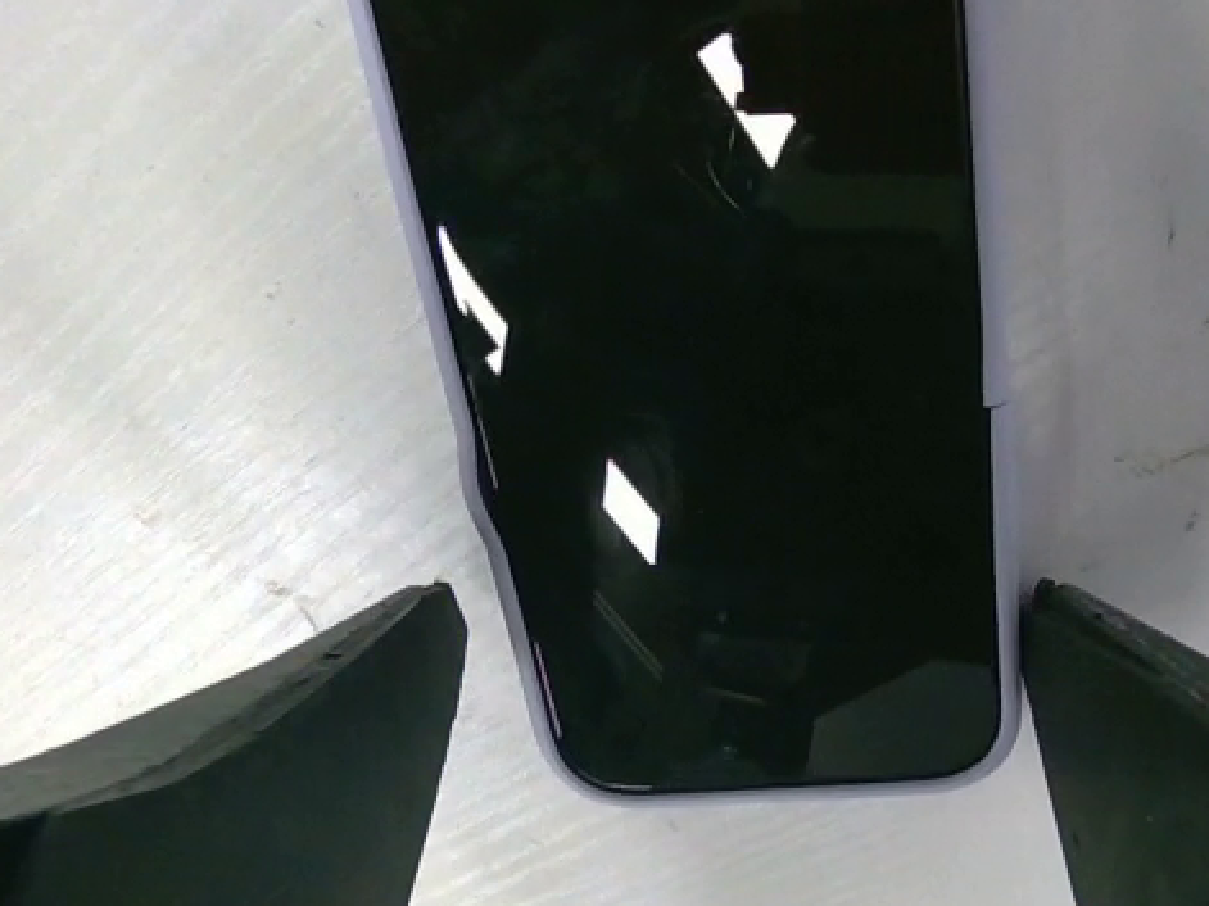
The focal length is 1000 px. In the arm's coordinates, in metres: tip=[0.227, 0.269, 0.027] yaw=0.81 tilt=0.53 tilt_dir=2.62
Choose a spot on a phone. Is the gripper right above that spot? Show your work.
Phone: pixel (673, 91)
Where the gripper would land: (739, 608)
Error right in the picture ≈ -0.007 m
Error up in the picture ≈ 0.072 m
Picture right, in the arm's axes = (cos(yaw), sin(yaw)) = (cos(0.81), sin(0.81)) = (0.689, 0.724)
Picture up, in the arm's axes = (-sin(yaw), cos(yaw)) = (-0.724, 0.689)
Move = error right × picture right + error up × picture up = -0.007 × (0.689, 0.724) + 0.072 × (-0.724, 0.689) = (-0.057, 0.045) m
Target = tip + move = (0.227, 0.269) + (-0.057, 0.045) = (0.170, 0.314) m
Length of the move = √((-0.057)² + 0.045²) = 0.073 m
Lined up (within 0.02 m)? 0.073 ≥ 0.02, so no
